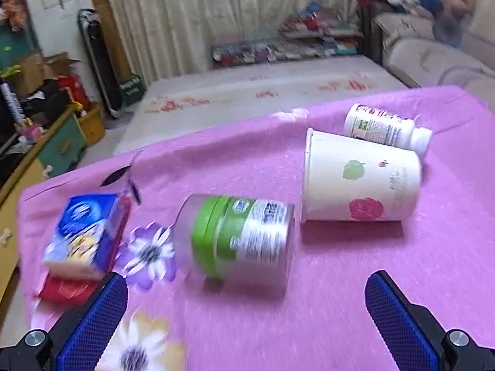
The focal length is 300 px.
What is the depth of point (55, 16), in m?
1.586
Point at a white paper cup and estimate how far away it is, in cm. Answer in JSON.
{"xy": [360, 182], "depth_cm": 17.8}
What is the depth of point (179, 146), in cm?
28.5
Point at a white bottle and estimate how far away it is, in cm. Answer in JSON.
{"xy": [384, 129], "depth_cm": 23.5}
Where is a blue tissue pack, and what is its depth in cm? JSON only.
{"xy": [85, 234], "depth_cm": 20.0}
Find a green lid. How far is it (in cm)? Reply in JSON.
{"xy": [206, 236], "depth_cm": 16.2}
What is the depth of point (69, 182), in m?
0.267
